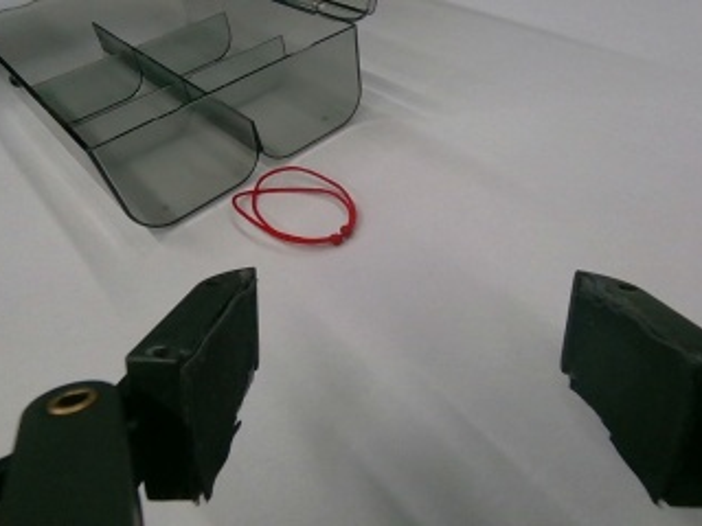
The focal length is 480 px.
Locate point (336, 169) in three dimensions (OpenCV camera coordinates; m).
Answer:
(-0.006, -0.041, 0.213)

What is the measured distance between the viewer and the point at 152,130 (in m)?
0.17

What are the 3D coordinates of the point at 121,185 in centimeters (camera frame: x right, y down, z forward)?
(-8.2, -2.8, 17.3)

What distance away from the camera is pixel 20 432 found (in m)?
0.06

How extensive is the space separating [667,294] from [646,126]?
99 millimetres

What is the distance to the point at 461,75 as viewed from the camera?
0.26 metres

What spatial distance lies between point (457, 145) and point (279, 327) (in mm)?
118

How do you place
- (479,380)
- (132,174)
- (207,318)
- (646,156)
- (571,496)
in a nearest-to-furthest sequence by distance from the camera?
(207,318) < (571,496) < (479,380) < (132,174) < (646,156)

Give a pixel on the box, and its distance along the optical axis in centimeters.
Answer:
(174,165), 18.4 centimeters

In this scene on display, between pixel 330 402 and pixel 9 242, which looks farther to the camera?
pixel 9 242

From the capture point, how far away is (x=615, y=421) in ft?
0.27

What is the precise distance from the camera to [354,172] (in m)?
0.21

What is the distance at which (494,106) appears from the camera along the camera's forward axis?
0.23 m

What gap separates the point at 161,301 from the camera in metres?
0.17

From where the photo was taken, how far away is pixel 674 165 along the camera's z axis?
0.19 m

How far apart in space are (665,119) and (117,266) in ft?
0.80

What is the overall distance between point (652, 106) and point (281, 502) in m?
0.23

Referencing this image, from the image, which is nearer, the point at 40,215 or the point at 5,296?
the point at 5,296
